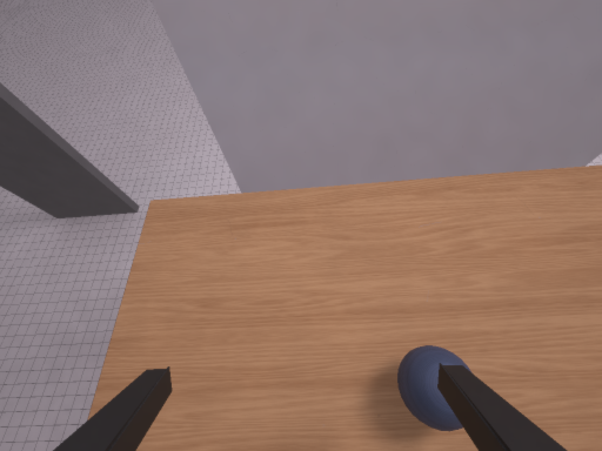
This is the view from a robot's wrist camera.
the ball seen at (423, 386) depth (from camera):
5.2 in
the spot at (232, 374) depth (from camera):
6.8 in
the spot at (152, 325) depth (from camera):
7.6 in
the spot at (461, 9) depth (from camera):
12.3 in
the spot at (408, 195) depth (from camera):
9.0 in
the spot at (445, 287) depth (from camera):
7.4 in
